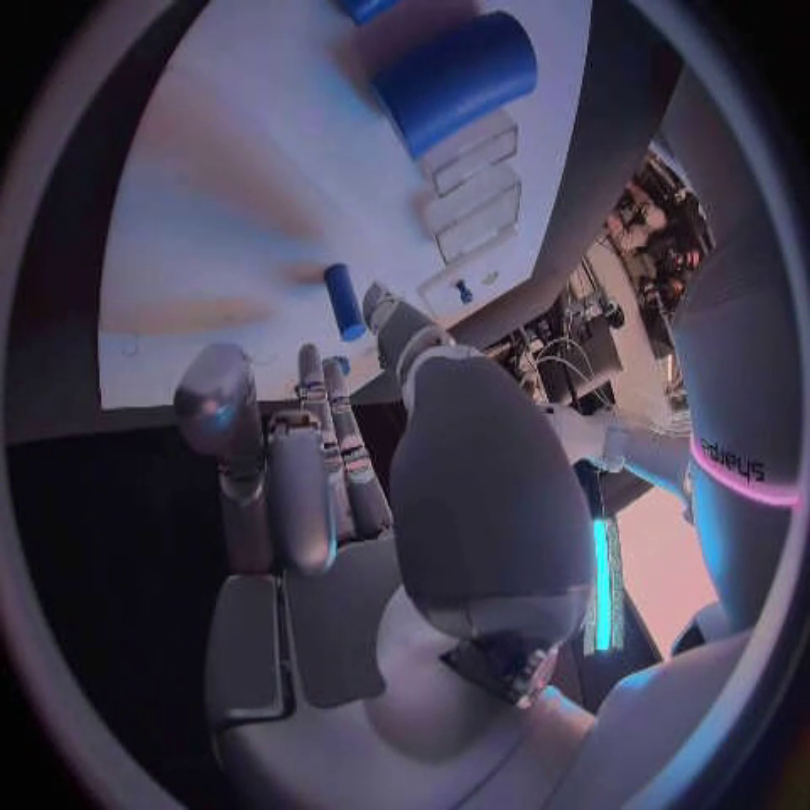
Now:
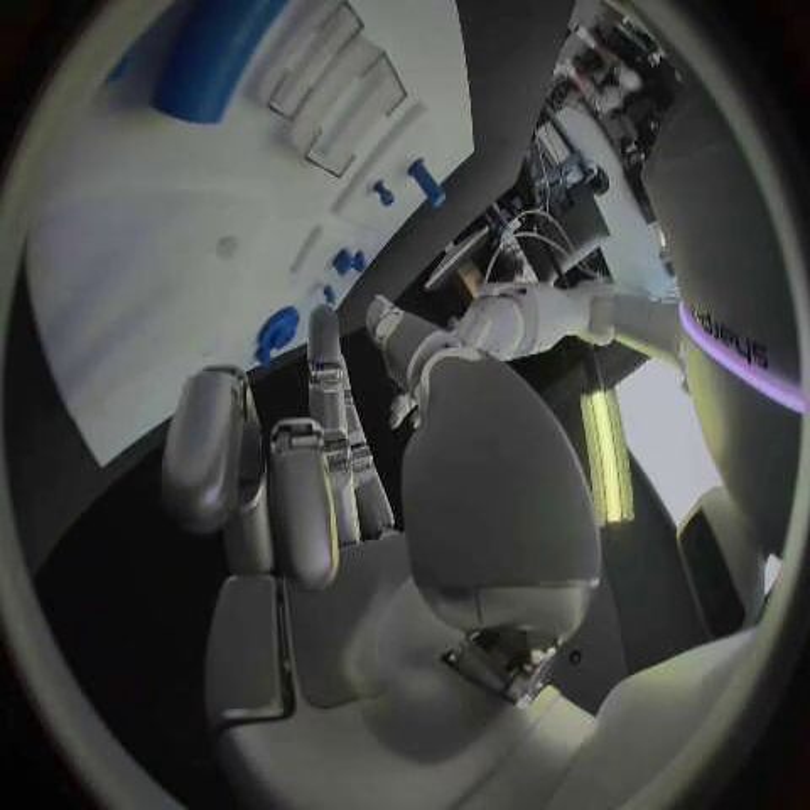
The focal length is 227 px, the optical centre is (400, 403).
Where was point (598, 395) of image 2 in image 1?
[598, 523]
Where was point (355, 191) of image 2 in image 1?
[442, 280]
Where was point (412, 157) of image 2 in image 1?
[491, 269]
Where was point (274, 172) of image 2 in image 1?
[399, 232]
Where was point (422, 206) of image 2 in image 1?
[479, 311]
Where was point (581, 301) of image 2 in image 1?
[597, 428]
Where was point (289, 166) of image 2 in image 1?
[412, 234]
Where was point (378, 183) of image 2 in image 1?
[461, 281]
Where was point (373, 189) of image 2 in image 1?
[455, 285]
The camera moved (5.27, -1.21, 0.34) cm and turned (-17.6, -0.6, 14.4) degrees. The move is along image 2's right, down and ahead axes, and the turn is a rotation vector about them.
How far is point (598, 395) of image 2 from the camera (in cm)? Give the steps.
Same point in image 1: (598, 523)
Lens distortion: too large to triangulate
Estimated depth ≈ 61.2 cm
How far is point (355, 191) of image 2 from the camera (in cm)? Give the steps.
Same point in image 1: (442, 280)
Lens distortion: too large to triangulate
Estimated depth ≈ 16.8 cm
